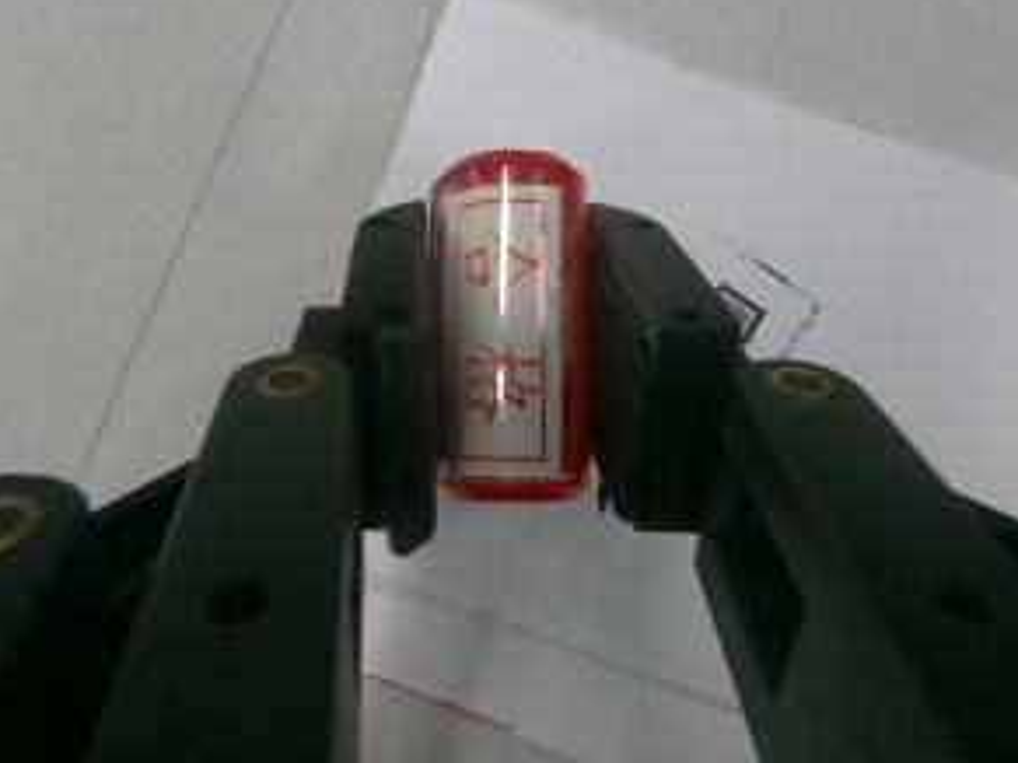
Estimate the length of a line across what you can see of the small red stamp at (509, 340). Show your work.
Real size ≈ 4.7 cm
Edge pixels: (509, 152), (509, 498)
Apparent size = 498 − 152 = 346 px
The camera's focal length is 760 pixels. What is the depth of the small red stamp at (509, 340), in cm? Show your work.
Depth = focal length × real size / apparent size = 760 × 4.7 / 346 = 10.3 cm
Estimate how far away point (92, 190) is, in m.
0.14
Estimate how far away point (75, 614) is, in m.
0.06
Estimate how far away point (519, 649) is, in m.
0.13
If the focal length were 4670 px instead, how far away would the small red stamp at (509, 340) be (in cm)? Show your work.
Depth = focal length × real size / apparent size = 4670 × 4.7 / 346 = 63.4 cm
